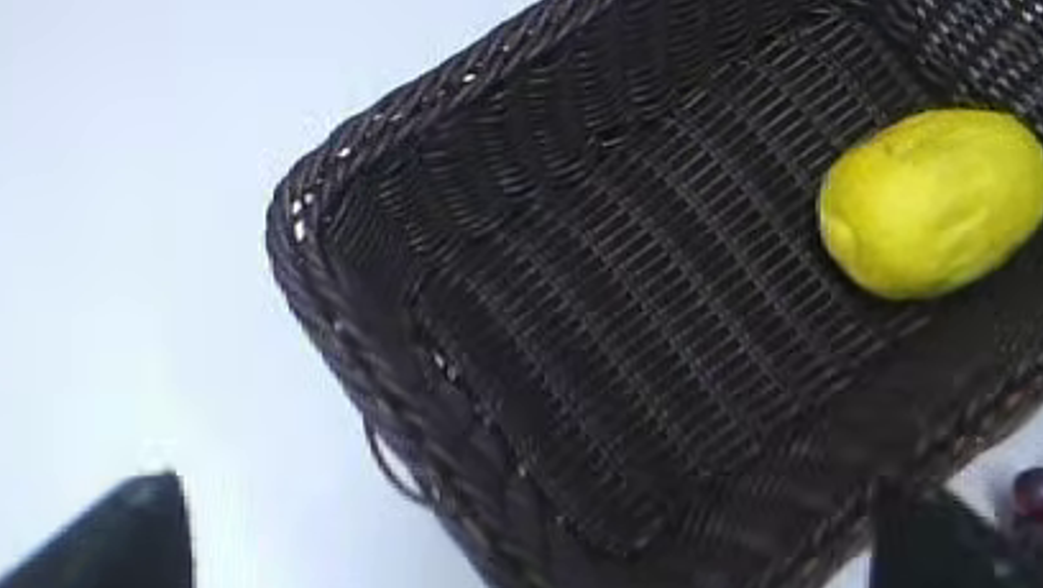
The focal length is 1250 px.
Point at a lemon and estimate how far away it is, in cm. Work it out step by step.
Position in the image: (936, 200)
Edge pixels: (832, 256), (1042, 145)
Apparent size = sqrt((1042 - 832)**2 + (256 - 145)**2) = 238 px
Physical size ~ 8.9 cm
Distance from the camera = focal length * physical size / apparent size = 1250 * 8.9 / 238 = 46.7 cm
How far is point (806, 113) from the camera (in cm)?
51.9
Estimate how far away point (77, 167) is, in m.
0.498
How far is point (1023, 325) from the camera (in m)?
0.426
